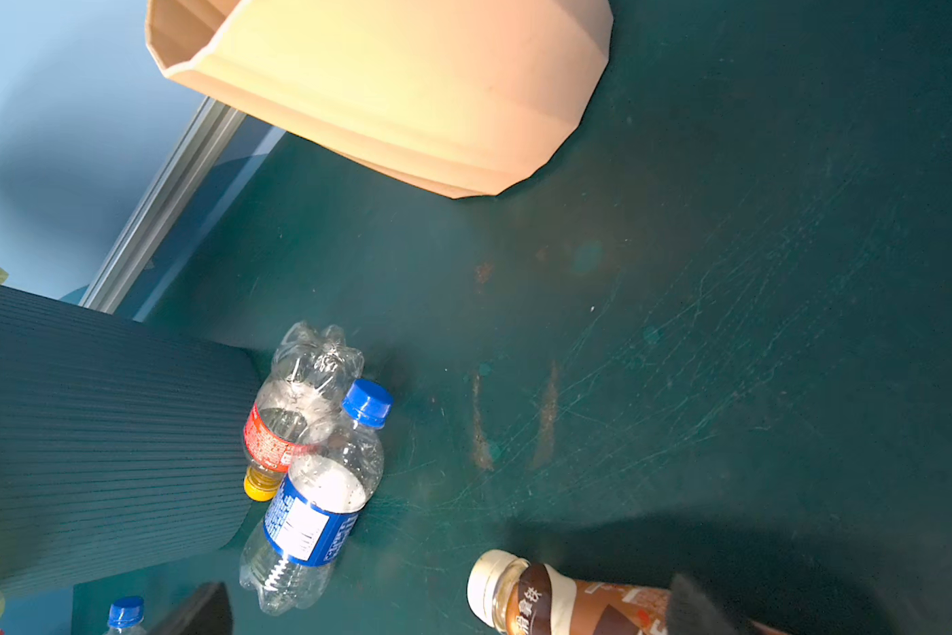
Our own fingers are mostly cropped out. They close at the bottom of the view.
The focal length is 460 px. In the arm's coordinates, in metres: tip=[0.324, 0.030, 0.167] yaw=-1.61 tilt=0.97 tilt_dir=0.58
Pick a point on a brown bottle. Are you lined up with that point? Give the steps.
Brown bottle: at (590, 628)
Where the gripper would land if lowered vertically: (648, 529)
Gap right in the picture ≈ -0.014 m
Gap up in the picture ≈ -0.032 m
Picture right, in the arm's axes = (cos(yaw), sin(yaw)) = (cos(-1.61), sin(-1.61)) = (-0.039, -0.999)
Picture up, in the arm's axes = (-sin(yaw), cos(yaw)) = (0.999, -0.039)
Move = gap right · picture right + gap up · picture up = -0.014 · (-0.039, -0.999) + (-0.032) · (0.999, -0.039) = (-0.031, 0.015) m
New position = tip + move = (0.324, 0.030) + (-0.031, 0.015) = (0.293, 0.045) m
Distance to move = √((-0.031)² + 0.015²) = 0.034 m
Lined up (within 0.02 m)? 0.034 ≥ 0.02, so no
